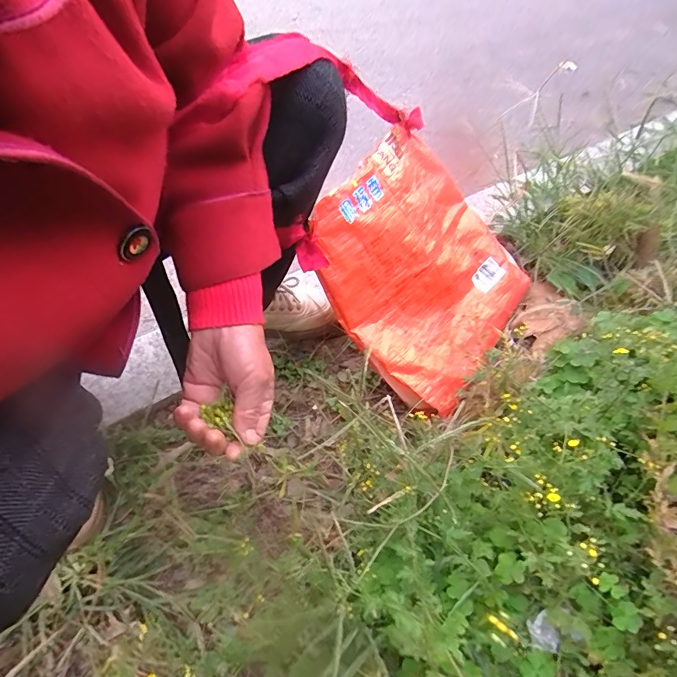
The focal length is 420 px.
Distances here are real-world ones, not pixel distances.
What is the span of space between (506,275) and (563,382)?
0.216m

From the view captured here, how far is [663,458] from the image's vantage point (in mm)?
502

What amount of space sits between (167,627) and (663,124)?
1641 mm

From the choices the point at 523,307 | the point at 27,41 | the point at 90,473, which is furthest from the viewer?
the point at 523,307

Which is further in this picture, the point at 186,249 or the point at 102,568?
the point at 102,568

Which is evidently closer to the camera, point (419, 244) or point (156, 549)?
point (156, 549)

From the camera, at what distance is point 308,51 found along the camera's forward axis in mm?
383

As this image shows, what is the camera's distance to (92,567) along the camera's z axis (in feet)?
1.744

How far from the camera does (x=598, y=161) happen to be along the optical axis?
3.413 ft

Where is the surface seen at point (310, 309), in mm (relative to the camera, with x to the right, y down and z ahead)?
(-49, -50, 725)

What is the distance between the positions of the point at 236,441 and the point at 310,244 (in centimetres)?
29.2

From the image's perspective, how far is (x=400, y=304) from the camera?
672 millimetres

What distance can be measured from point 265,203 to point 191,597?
479 millimetres

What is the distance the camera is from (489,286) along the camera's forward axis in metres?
0.738

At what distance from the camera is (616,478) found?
574mm

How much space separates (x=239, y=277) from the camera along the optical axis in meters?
0.364

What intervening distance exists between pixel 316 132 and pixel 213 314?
20.2 centimetres

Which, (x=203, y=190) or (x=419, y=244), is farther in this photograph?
(x=419, y=244)

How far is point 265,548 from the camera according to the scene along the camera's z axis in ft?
1.822

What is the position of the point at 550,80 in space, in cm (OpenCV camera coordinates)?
(82.9, -101.3, 164.3)

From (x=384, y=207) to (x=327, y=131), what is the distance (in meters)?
0.226

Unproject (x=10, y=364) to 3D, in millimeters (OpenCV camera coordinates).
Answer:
(-154, 12, 200)

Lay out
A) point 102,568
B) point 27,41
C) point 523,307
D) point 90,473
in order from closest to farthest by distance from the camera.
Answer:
1. point 27,41
2. point 90,473
3. point 102,568
4. point 523,307
